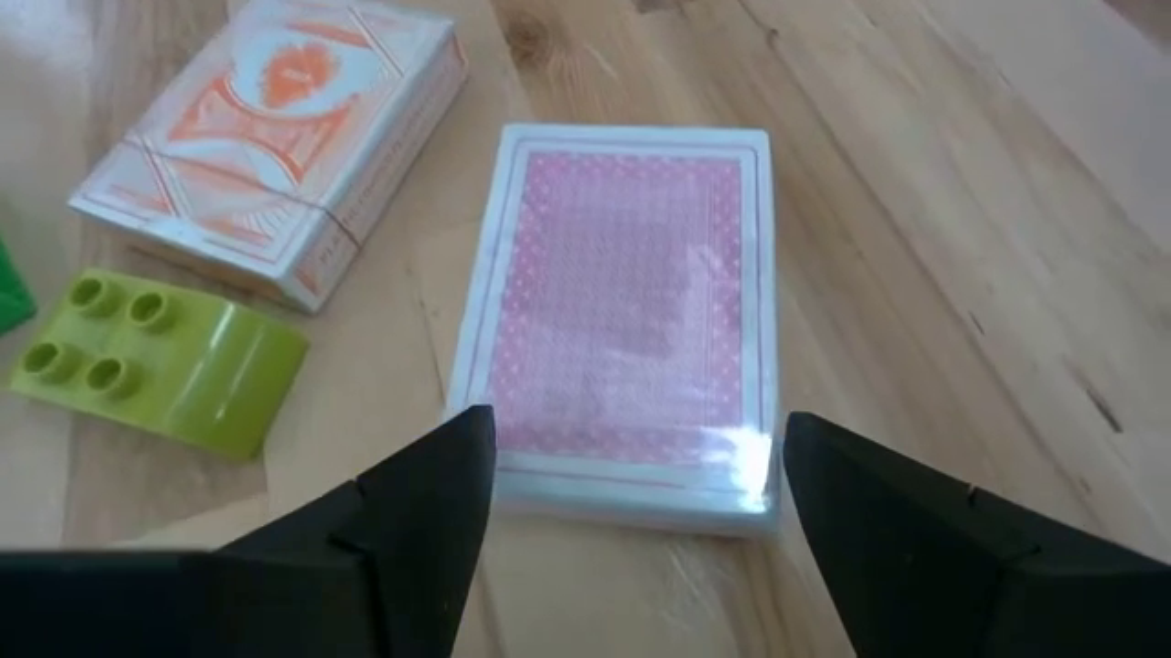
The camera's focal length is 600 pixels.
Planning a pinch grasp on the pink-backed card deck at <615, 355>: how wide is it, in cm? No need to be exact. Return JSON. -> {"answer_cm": 7}
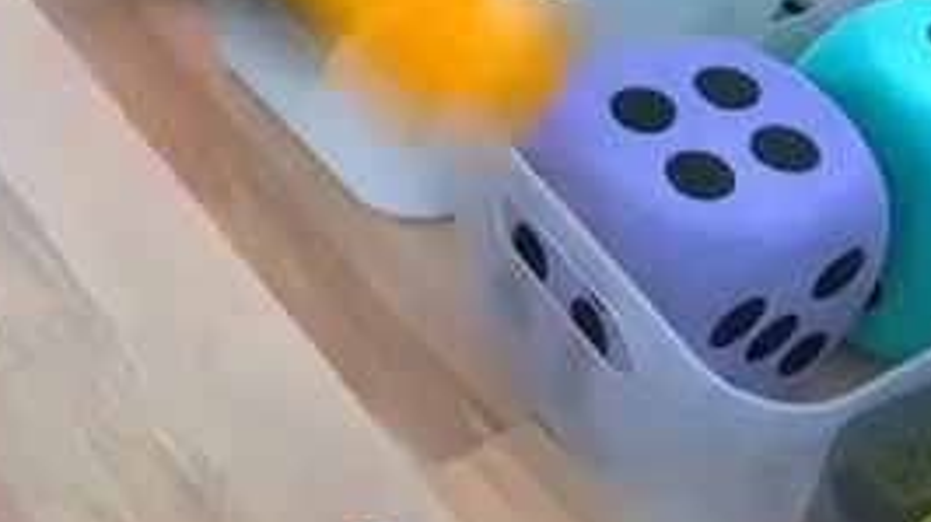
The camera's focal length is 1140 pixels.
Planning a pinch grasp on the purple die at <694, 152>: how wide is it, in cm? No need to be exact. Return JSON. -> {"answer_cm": 9}
